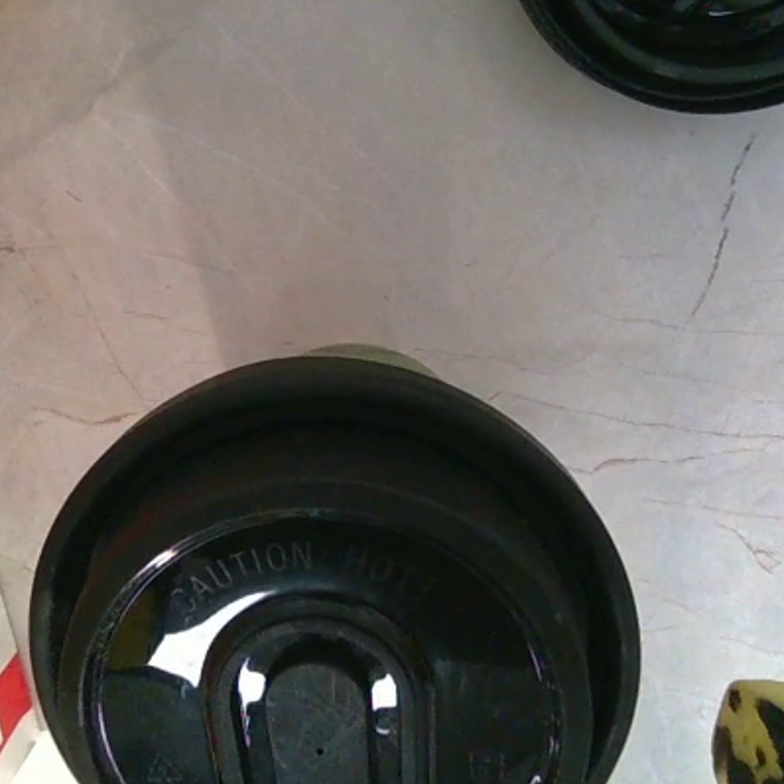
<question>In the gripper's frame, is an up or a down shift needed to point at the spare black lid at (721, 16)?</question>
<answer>up</answer>
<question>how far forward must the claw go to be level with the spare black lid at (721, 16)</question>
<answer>approx. 11.4 centimetres</answer>
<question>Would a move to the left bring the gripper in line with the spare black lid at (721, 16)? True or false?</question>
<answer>false</answer>
